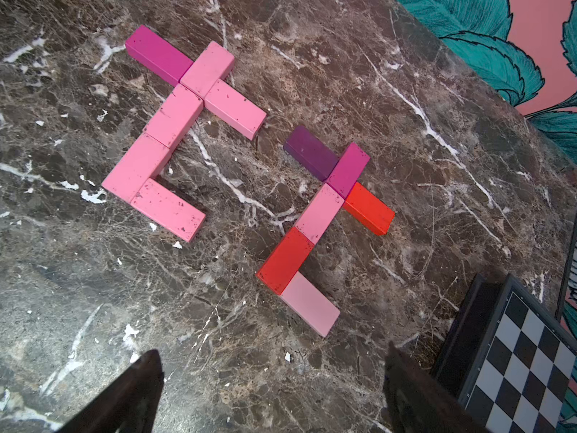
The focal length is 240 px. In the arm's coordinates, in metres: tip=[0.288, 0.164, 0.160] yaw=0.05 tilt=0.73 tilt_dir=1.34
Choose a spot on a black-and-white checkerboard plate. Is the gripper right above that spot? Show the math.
Black-and-white checkerboard plate: pixel (520, 367)
Spot straight below the gripper: (235, 315)
Error right in the image ≈ 0.312 m
Error up in the image ≈ -0.055 m
Image right, in the arm's axes = (cos(yaw), sin(yaw)) = (cos(0.05), sin(0.05)) = (0.999, 0.050)
Image up, in the arm's axes = (-sin(yaw), cos(yaw)) = (-0.050, 0.999)
Move = error right × image right + error up × image up = 0.312 × (0.999, 0.050) + (-0.055) × (-0.050, 0.999) = (0.314, -0.039) m
Goal = tip + move = (0.288, 0.164) + (0.314, -0.039) = (0.602, 0.125) m
Distance to move = √(0.314² + (-0.039)²) = 0.316 m
Lined up (within 0.02 m)? 0.316 ≥ 0.02, so no
